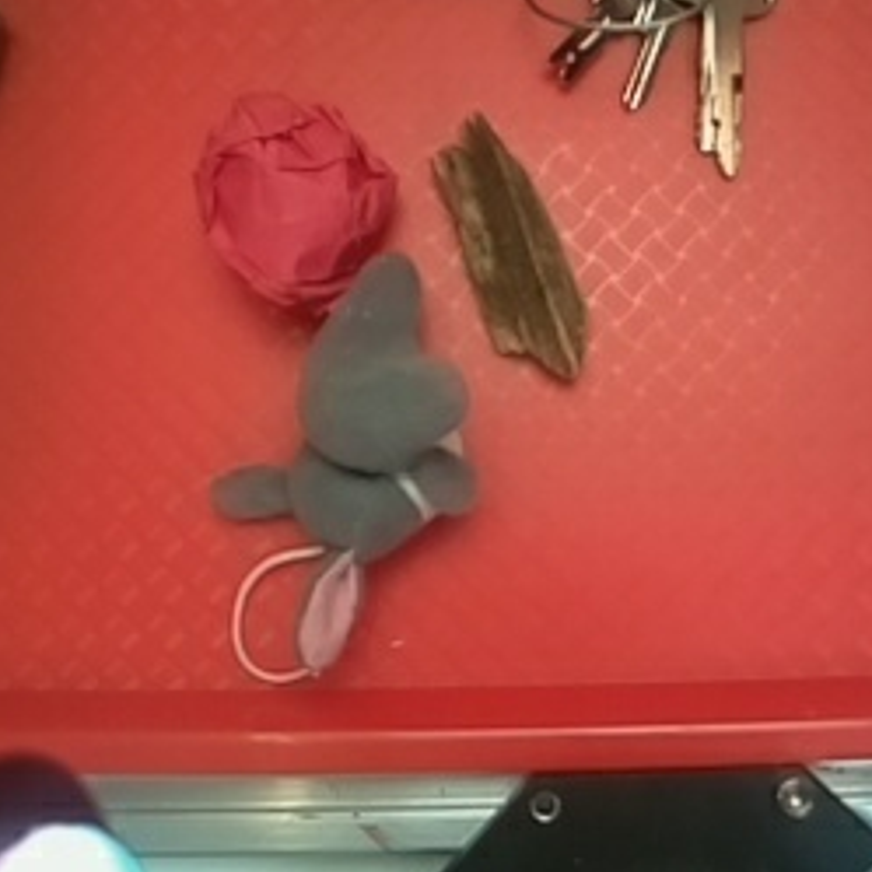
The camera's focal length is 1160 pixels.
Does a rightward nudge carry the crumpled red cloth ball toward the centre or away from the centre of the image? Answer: toward the centre
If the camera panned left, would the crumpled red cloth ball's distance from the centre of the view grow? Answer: no
